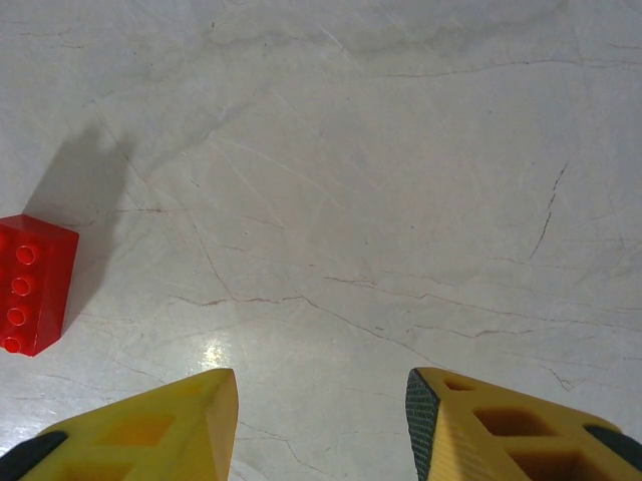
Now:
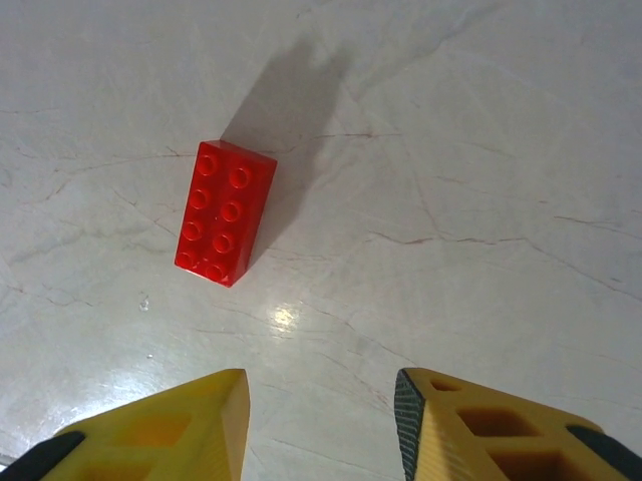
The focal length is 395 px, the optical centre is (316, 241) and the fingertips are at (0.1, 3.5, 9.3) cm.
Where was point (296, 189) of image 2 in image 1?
[99, 259]
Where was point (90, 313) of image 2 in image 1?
out of view
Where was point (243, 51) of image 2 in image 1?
[35, 134]
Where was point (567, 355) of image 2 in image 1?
[353, 395]
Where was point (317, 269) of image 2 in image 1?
[127, 331]
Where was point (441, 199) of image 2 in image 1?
[228, 265]
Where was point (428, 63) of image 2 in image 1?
[201, 149]
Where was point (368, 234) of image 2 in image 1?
[169, 298]
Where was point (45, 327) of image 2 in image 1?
out of view
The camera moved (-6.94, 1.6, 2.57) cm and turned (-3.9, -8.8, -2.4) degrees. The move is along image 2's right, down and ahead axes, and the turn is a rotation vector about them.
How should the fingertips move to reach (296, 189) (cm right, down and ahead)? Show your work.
In image 1: (99, 259)
Lens distortion: small
Without the rotation = (99, 259) rotated by (3.9, 8.8, 2.4) degrees = (172, 224)
Shift in x = 172 - 296 = -124 px
Pixels from centre = 172 - 316 = -144 px
Depth = (focal length × move right - pixels from centre × move ahead) / shift = (395 × (-6.94) - (-144) × 2.57) / (-124) = (-2741.3 - (-370.08)) / (-124) = -2371.22 / (-124) = 19.1 cm
Right of the camera = (x - centre x) × depth / focal length = (296 - 316) × 19.1 / 395 = -1.0 cm
Down from the camera = (y - centre y) × depth / focal length = (189 - 241) × 19.1 / 395 = -2.5 cm
Offset = (right, down, depth) - fingertips = (-1.0, -2.5, 19.1) - (0.1, 3.5, 9.3) = (-1.1, -6.0, 9.8) cm
Would the fingertips close on that exact spot? no
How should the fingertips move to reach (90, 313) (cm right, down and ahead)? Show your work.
In image 1: out of view, so can't triangulate
Depth ≈ 24.2 cm
Right of the camera ≈ -14.0 cm
Down from the camera ≈ 4.4 cm
Offset = (right, down, depth) - fingertips = (-14.0, 4.4, 24.2) - (0.1, 3.5, 9.3) = (-14.1, 0.9, 14.9) cm
Would the fingertips close on that exact spot? no
